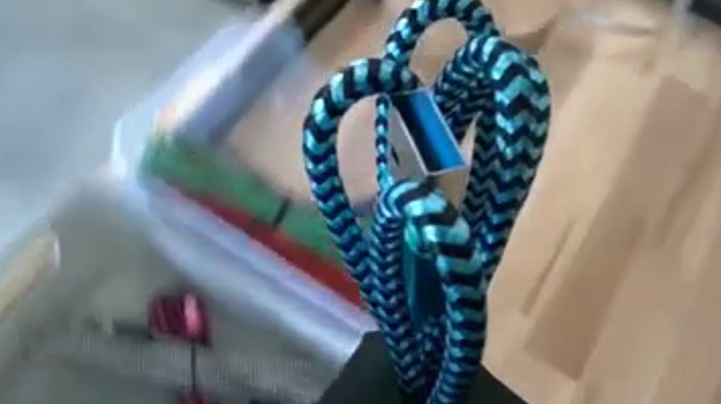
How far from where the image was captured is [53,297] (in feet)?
1.103

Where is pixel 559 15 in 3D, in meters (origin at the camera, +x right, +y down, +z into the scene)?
(0.166, -0.155, 0.568)

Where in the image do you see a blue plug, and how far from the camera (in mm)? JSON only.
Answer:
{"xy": [429, 132], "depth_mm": 79}

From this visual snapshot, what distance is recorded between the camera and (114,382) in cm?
34.0

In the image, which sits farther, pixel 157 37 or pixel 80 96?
pixel 157 37

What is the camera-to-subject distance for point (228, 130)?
0.442 m

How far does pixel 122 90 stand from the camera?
155.7cm

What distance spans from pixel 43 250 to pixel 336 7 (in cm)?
30.4

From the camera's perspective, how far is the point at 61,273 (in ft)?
1.095

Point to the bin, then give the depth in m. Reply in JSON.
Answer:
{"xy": [100, 380], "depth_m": 0.339}

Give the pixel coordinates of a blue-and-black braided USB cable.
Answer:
(415, 177)

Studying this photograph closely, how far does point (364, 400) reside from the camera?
0.078 meters

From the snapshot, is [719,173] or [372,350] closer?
[372,350]

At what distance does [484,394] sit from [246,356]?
0.925ft

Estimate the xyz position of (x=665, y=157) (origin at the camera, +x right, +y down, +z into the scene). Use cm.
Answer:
(22.8, -3.3, 50.0)

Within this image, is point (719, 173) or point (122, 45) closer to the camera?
point (719, 173)

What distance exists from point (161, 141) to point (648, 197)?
0.337 metres

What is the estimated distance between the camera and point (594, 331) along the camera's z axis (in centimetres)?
40.8

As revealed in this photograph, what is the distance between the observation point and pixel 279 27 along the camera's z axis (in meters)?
0.403

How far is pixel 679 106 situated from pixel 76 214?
452 millimetres
